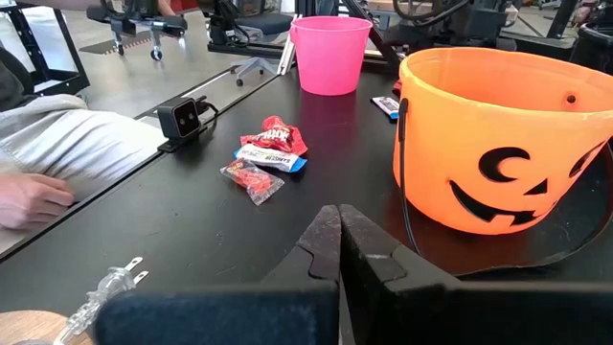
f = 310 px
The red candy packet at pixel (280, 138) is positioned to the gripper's left.
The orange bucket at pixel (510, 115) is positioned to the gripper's right.
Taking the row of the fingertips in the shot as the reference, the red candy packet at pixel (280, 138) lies above it.
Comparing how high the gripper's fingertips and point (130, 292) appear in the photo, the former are higher.
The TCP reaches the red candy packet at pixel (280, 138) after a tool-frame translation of 1.7 in to the left, 1.8 in down and 11.4 in forward.
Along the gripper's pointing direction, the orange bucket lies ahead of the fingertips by 4.2 in.
